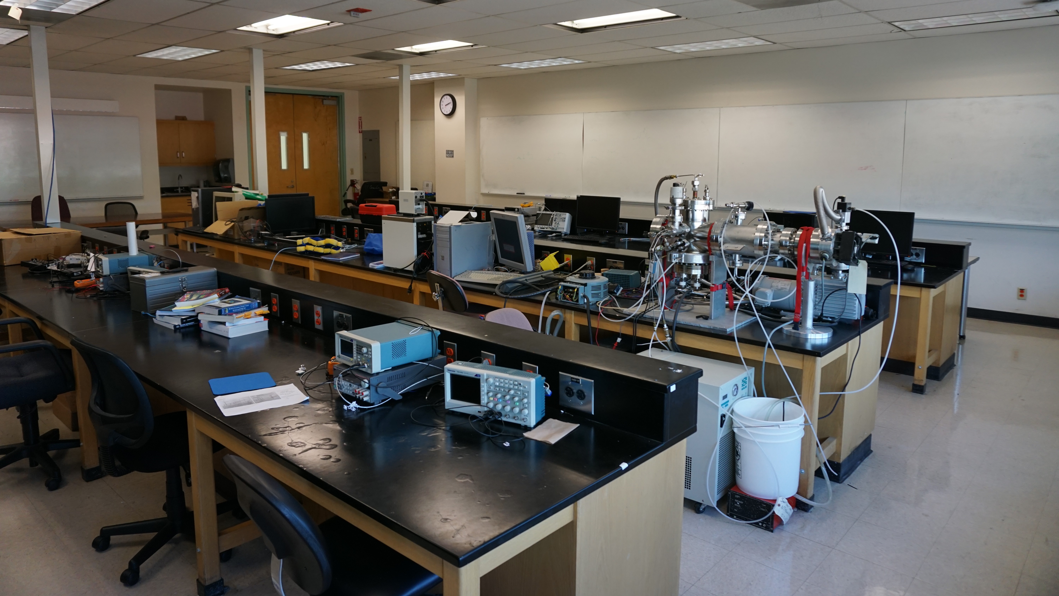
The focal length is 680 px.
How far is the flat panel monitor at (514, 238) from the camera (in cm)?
424.6
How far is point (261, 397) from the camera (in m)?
2.133
